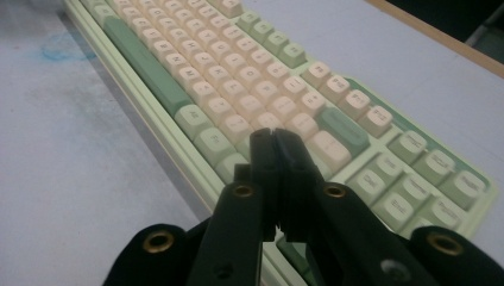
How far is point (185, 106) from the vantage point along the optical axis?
168 millimetres

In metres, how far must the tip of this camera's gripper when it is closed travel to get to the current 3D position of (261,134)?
0.011

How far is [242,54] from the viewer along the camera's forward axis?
210mm

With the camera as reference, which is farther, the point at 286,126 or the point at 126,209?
the point at 286,126

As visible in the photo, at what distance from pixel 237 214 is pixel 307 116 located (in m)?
0.123

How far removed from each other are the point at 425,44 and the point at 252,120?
0.304 meters

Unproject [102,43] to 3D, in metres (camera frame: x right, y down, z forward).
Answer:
(-0.120, -0.080, 0.208)

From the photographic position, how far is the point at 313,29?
0.316 meters

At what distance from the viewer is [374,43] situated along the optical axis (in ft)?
1.045

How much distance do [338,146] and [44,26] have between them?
0.928ft

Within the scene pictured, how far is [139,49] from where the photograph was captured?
19.7 cm

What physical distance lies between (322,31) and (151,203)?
27.9cm

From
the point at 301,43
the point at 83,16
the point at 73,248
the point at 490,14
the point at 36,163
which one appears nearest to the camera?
the point at 73,248

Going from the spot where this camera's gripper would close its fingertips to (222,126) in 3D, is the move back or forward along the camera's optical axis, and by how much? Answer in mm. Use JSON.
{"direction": "forward", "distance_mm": 53}

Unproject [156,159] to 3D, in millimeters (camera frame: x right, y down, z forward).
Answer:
(-64, 11, 174)

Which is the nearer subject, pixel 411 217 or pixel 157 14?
pixel 411 217

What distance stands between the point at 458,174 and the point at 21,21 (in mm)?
375

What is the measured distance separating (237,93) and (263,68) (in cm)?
3.6

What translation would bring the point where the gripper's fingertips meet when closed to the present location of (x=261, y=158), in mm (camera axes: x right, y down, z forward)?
(-5, -1, -22)

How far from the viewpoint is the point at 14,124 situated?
17.4 centimetres

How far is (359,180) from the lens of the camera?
0.498ft

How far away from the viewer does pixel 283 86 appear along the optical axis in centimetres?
18.9

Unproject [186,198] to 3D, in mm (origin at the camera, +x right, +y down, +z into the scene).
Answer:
(-41, 35, 161)

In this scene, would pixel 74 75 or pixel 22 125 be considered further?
pixel 74 75

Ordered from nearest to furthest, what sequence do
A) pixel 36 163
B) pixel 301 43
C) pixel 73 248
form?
pixel 73 248, pixel 36 163, pixel 301 43

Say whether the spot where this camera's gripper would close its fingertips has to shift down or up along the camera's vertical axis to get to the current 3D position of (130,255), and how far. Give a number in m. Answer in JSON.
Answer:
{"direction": "down", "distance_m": 0.018}

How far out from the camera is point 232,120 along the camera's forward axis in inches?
6.52
